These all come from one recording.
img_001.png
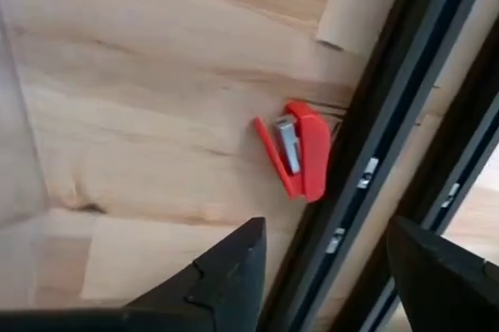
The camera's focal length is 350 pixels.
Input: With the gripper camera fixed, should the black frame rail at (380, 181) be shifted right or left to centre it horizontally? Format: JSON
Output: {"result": "left"}
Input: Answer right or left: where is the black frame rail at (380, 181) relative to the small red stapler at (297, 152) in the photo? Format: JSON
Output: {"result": "right"}
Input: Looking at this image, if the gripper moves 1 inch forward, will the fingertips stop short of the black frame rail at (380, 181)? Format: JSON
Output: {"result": true}
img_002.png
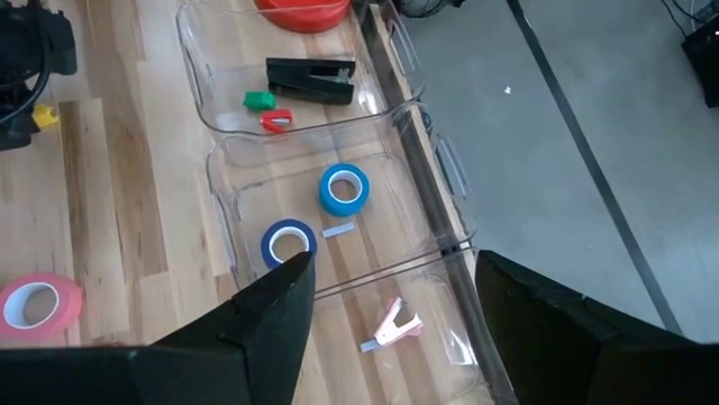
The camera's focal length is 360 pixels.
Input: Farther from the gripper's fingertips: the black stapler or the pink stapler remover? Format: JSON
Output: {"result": "black stapler"}
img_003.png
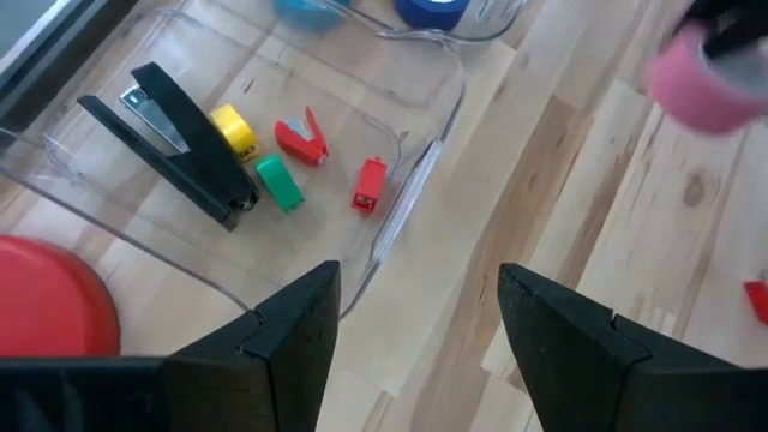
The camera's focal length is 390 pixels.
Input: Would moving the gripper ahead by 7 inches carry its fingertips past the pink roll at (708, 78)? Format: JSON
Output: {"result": true}
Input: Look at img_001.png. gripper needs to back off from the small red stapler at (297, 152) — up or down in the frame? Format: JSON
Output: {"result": "down"}
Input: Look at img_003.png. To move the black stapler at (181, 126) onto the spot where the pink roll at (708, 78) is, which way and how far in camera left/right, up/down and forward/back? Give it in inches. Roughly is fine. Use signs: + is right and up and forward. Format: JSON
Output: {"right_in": 12, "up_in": 0, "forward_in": -2}
